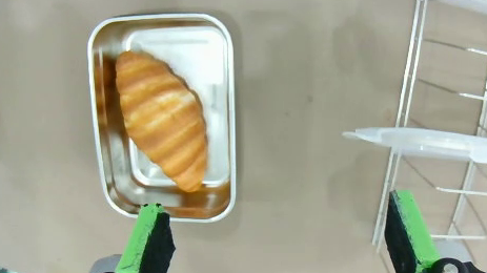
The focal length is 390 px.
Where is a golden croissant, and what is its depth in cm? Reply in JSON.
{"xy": [162, 112], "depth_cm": 32.7}
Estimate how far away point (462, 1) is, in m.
0.33
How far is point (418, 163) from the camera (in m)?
0.38
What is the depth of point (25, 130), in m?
0.38
